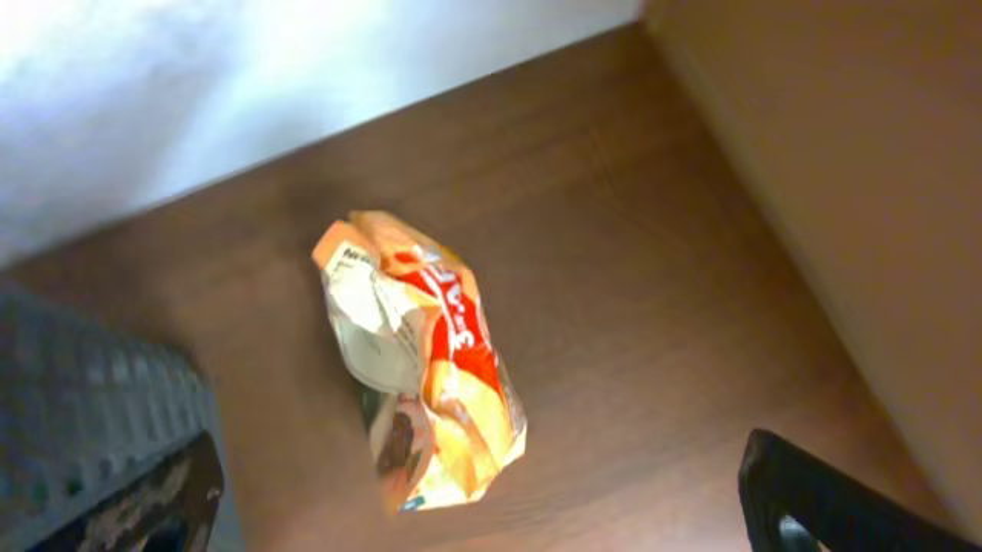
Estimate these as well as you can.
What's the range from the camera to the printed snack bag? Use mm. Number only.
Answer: 289
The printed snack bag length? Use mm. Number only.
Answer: 187
